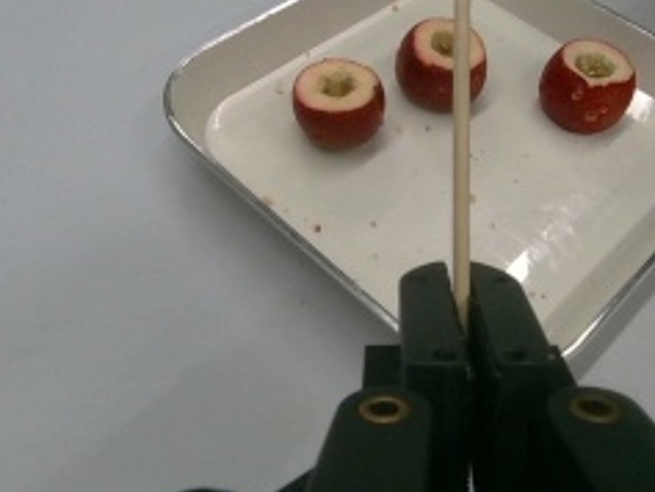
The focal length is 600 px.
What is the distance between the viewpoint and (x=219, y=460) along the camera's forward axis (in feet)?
0.48

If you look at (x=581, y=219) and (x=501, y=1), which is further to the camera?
(x=501, y=1)

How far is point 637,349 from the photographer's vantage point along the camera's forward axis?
6.17 inches

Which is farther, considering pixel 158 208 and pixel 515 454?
pixel 158 208

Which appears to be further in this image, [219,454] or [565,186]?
[565,186]

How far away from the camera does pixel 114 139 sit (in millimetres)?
208

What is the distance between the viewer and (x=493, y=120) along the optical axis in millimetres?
205

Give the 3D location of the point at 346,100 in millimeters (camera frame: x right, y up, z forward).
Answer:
(6, 44, 185)

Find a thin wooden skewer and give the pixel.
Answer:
(462, 114)

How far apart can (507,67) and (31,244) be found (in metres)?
0.17

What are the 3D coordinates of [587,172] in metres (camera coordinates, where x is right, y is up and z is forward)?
(0.086, 0.024, 0.191)

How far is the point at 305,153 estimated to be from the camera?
0.20m

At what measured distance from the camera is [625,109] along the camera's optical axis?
0.19m

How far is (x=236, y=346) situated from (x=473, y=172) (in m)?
0.09

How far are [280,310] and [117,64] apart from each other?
0.397ft

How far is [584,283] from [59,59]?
19.9 cm

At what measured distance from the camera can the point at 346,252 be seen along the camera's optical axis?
17.6 centimetres

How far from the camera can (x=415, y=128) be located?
8.01 inches
